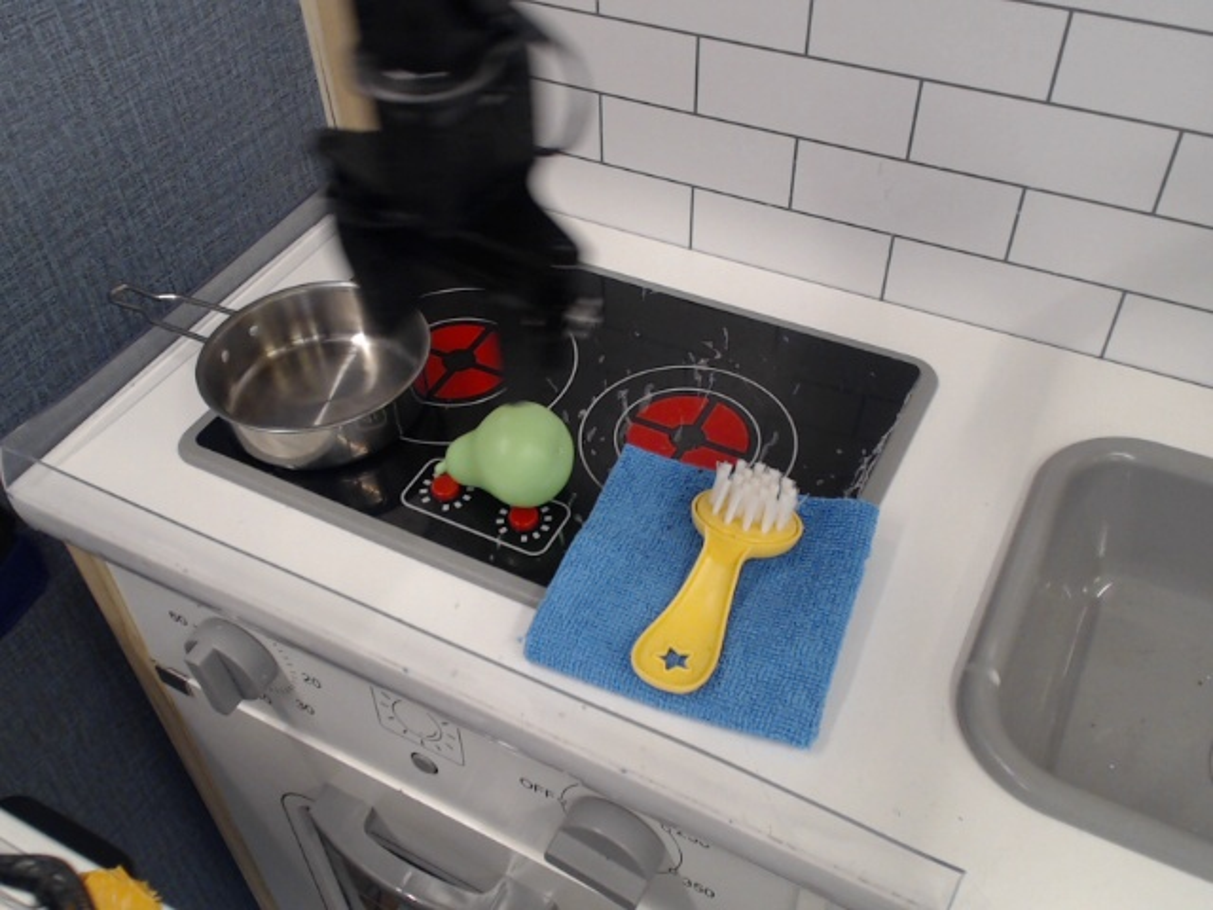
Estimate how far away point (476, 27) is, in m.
0.306
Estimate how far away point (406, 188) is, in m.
0.343
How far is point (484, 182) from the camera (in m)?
0.345
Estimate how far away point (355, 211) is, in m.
0.372
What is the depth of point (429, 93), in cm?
30.7
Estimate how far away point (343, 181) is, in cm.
37.4
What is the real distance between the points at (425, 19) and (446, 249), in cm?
8.2
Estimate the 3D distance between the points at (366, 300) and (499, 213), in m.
0.072
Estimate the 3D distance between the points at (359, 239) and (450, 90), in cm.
8.1
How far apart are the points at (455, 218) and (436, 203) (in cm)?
0.7
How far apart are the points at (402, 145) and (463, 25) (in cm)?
4.1
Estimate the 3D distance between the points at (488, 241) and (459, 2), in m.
0.068
